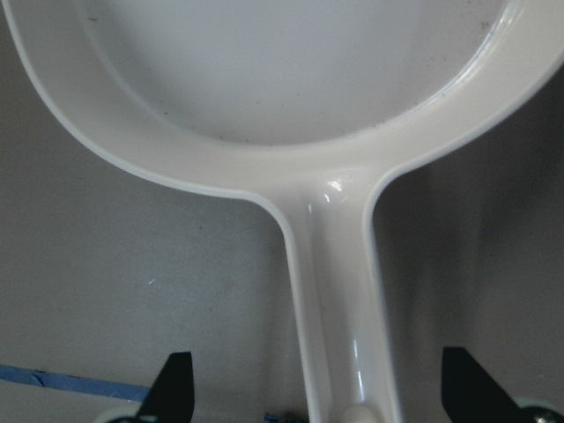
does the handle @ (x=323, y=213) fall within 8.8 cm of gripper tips yes
